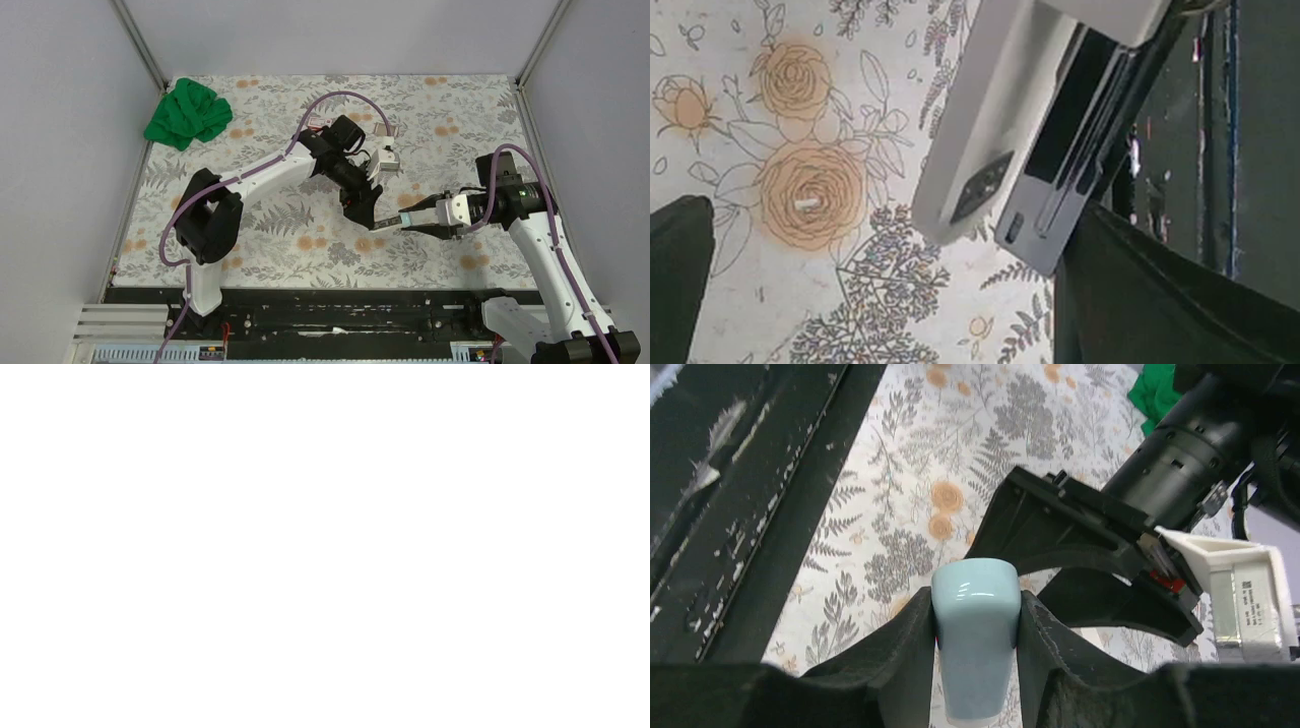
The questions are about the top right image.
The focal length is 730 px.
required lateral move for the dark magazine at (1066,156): Right.
